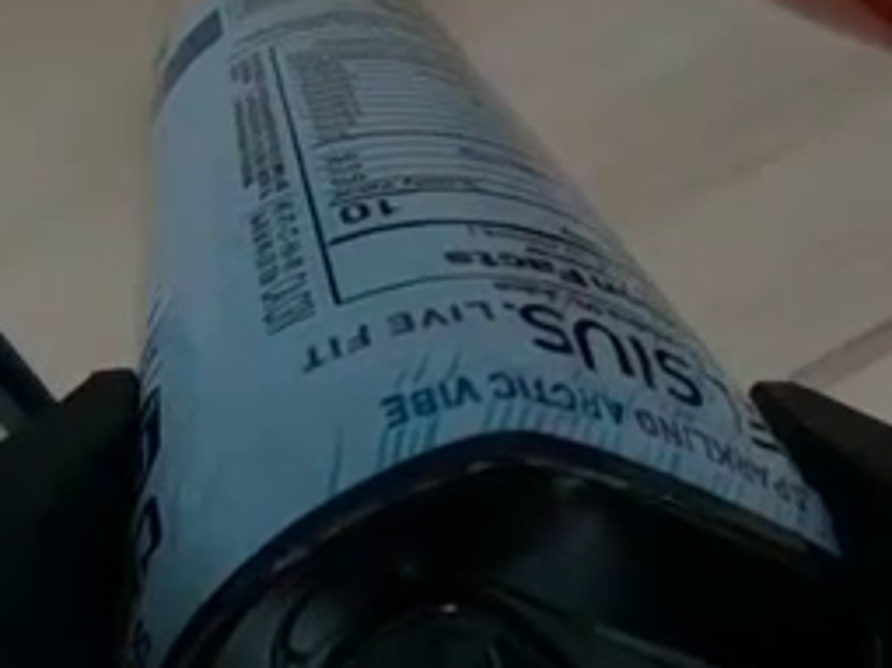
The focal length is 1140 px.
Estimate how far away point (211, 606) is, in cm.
7.2
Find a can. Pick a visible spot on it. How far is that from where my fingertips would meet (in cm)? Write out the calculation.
Where the fingertips would meet: pixel (483, 442), depth ~ 11.0 cm
Can: pixel (505, 648), depth ~ 7.7 cm
Forward = object depth - fingertip depth = 7.7 - 11.0 = -3.3 cm
Right of the fingertips ~ -0.1 cm
Down from the fingertips ~ 0.8 cm
Distance = sqrt(forward**2 + right**2 + down**2) = sqrt((-3.3)**2 + (-0.1)**2 + 0.8**2) = 3.4 cm
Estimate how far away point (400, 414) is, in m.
0.076
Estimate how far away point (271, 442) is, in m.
0.079
